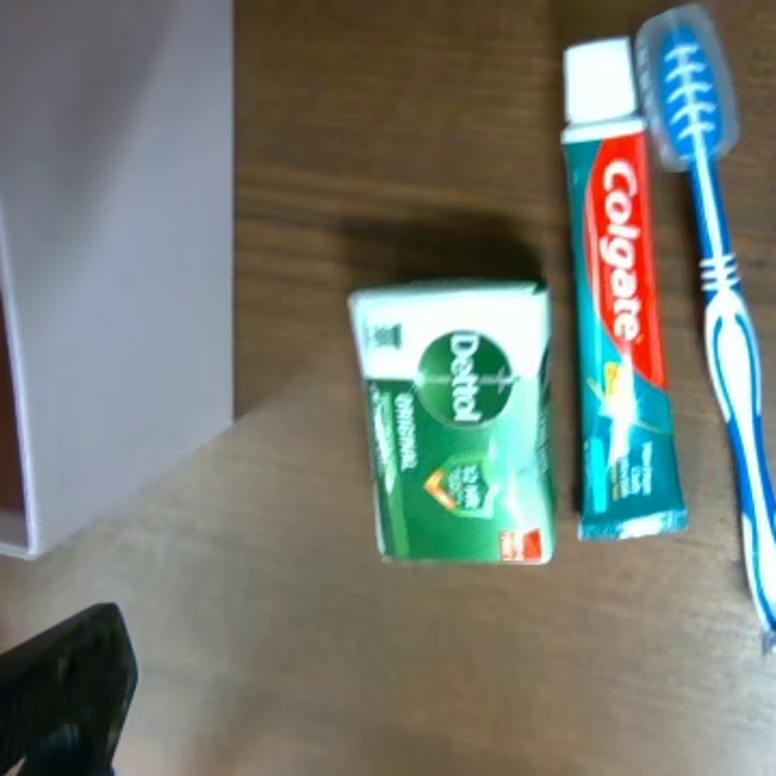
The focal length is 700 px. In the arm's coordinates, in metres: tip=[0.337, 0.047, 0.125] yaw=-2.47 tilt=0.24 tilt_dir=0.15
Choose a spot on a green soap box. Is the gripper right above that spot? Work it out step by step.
Green soap box: pixel (453, 423)
Where the gripper would land: (553, 386)
Gap right in the picture ≈ -0.027 m
Gap up in the picture ≈ -0.009 m
Picture right, in the arm's axes = (cos(yaw), sin(yaw)) = (cos(-2.47), sin(-2.47)) = (-0.783, -0.622)
Picture up, in the arm's axes = (-sin(yaw), cos(yaw)) = (0.622, -0.783)
Move = gap right × picture right + gap up × picture up = -0.027 × (-0.783, -0.622) + (-0.009) × (0.622, -0.783) = (0.016, 0.024) m
New position = tip + move = (0.337, 0.047) + (0.016, 0.024) = (0.353, 0.071) m
Length of the move = √(0.016² + 0.024²) = 0.029 m
Lined up (within 0.02 m)? 0.029 ≥ 0.02, so no
